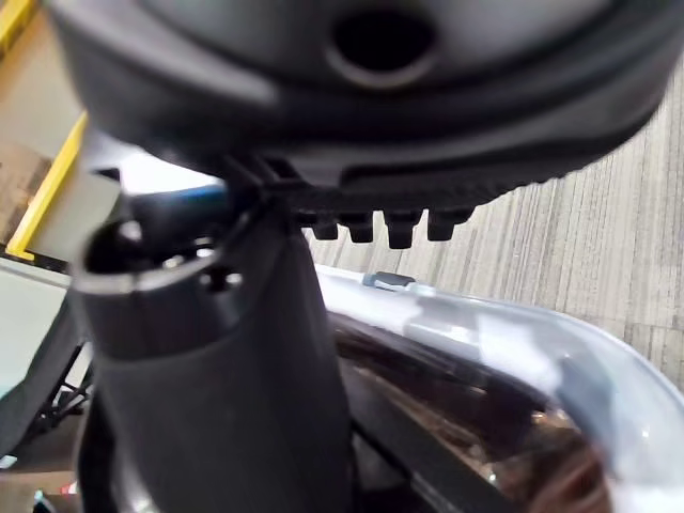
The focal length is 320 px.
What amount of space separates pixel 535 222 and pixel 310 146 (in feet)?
2.289

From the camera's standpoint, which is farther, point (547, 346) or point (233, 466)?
point (547, 346)

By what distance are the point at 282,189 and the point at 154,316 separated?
1.26 inches

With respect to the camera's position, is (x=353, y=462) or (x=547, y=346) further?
(x=547, y=346)

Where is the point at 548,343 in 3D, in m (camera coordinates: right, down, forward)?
(0.092, 0.036, 0.149)

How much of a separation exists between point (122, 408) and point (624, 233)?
0.710 meters

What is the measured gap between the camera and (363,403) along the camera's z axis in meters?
0.084

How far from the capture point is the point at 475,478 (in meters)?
0.072

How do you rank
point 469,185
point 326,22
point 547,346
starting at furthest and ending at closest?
1. point 547,346
2. point 469,185
3. point 326,22

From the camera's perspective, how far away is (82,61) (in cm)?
4.8

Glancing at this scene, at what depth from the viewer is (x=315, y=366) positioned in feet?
0.217

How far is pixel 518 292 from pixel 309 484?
2.150 ft

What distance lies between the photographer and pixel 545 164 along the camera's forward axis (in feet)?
0.199

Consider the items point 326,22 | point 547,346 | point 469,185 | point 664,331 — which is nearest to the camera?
point 326,22

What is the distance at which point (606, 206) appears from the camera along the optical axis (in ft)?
1.875

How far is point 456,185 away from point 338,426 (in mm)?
57

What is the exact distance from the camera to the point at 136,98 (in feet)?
0.165

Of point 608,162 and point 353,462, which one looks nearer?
point 353,462

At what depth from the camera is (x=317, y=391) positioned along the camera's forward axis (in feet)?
0.216

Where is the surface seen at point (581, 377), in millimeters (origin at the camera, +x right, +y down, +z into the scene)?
(100, 49, 139)

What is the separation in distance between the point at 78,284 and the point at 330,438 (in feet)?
0.176

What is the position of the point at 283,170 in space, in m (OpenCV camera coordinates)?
(-0.012, -0.017, 0.060)

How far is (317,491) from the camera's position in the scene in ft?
0.216
